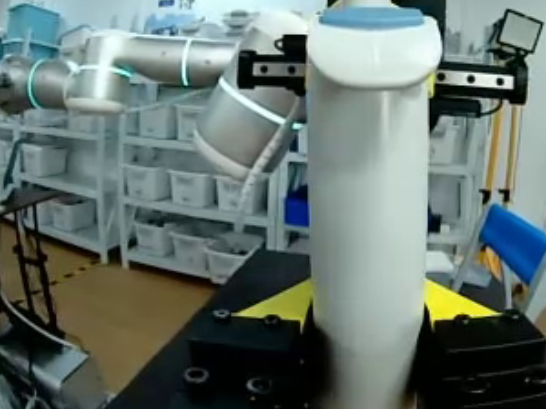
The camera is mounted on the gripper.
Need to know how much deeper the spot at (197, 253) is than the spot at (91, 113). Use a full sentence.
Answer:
Depth-wise, the spot at (197, 253) exceeds the spot at (91, 113) by 1.76 meters.
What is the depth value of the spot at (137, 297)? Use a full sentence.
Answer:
The range from the camera to the spot at (137, 297) is 2.34 meters.
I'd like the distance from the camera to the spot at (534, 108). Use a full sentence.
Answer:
The camera is separated from the spot at (534, 108) by 2.24 meters.
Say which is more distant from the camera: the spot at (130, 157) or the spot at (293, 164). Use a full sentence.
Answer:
Of the spot at (130, 157) and the spot at (293, 164), the one sitting further away is the spot at (130, 157).
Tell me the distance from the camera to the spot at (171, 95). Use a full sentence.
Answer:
The z-distance from the camera to the spot at (171, 95) is 2.89 meters.
